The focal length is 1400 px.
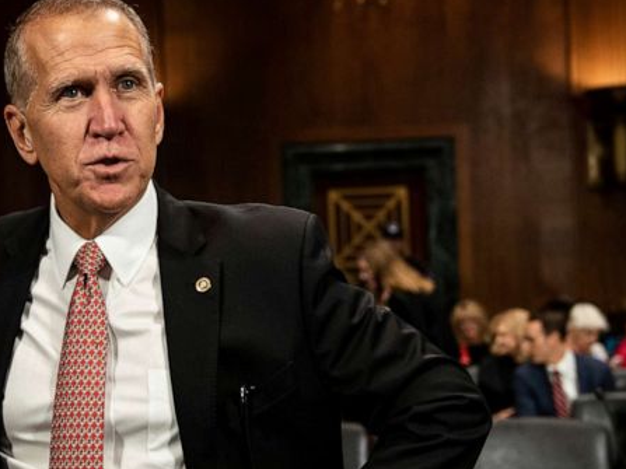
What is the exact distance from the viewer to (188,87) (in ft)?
35.0

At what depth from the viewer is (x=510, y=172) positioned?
10625 mm

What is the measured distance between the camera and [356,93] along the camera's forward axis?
10.7 m

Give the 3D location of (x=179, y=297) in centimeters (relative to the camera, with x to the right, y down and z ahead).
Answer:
(-15, 7, 156)

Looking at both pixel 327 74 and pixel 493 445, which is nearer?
pixel 493 445

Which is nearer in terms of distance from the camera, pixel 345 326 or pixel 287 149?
pixel 345 326

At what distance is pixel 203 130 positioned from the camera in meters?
10.7

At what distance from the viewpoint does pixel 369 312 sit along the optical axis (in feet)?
5.19

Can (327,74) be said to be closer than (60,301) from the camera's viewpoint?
No

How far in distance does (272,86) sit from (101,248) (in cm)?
919

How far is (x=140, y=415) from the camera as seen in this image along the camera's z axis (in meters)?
1.53

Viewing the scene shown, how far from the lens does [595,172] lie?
409 inches

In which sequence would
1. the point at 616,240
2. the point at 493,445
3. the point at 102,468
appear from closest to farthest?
the point at 102,468
the point at 493,445
the point at 616,240

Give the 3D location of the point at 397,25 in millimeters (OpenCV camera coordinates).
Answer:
(626, -1567, 10711)

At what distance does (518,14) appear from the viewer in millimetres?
10650

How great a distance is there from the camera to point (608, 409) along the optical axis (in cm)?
524

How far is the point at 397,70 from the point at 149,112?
9.22 m

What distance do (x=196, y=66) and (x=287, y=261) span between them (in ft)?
30.3

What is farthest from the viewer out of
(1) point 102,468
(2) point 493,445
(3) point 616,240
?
(3) point 616,240

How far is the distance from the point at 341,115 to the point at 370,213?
77cm

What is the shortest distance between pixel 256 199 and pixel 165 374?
913cm

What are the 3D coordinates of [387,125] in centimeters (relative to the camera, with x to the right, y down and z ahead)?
(55, -82, 1069)

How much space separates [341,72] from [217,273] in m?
9.22
